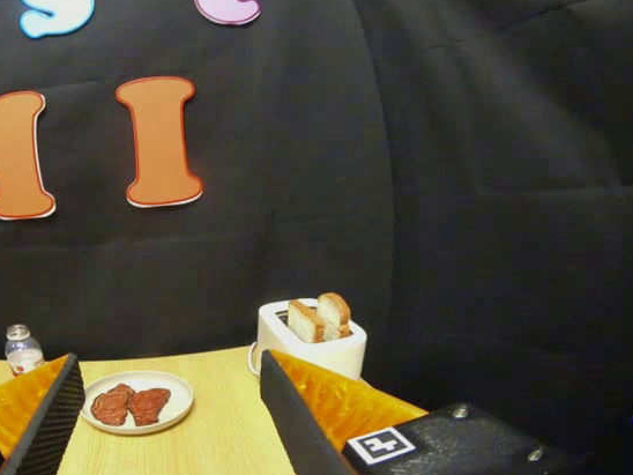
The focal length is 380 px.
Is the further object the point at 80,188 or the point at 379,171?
the point at 379,171

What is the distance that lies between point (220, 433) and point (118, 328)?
401 millimetres

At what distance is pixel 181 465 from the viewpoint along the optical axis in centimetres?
40.3

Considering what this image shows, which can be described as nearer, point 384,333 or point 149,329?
point 149,329

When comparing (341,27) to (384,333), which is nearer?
(341,27)

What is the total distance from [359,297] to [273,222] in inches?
13.29

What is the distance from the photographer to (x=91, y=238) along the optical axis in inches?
25.75

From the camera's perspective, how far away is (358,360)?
50.4 cm

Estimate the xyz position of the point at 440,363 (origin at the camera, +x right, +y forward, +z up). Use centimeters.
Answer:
(33.4, 82.7, -34.1)

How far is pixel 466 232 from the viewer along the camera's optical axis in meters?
0.777

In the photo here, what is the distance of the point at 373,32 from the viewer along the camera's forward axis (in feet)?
2.794

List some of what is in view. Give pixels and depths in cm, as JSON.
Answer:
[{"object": "pale wooden table", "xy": [220, 452], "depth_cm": 44.0}]

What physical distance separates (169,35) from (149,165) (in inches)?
13.22

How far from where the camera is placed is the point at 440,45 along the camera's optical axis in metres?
0.724

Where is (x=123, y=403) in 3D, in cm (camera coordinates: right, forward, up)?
(-28.9, 51.2, -33.7)

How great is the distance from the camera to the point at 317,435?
97 millimetres

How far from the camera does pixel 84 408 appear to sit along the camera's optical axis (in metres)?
0.480

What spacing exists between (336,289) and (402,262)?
0.181m
